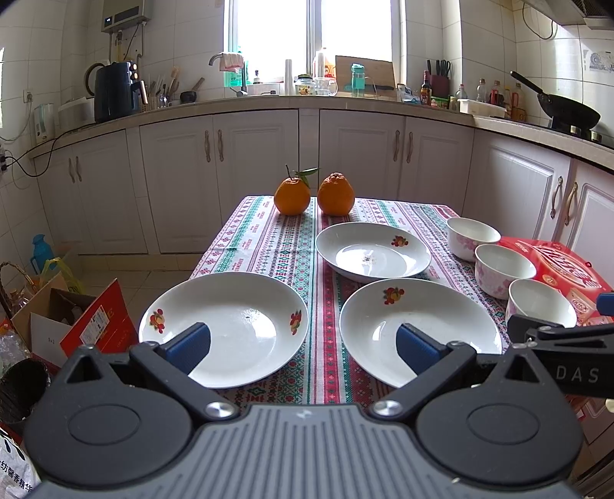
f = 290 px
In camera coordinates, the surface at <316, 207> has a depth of 675 mm.
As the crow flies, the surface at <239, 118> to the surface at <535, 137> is 1163 mm.
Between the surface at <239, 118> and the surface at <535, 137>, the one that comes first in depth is the surface at <535, 137>.
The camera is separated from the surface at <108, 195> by 1228 mm.
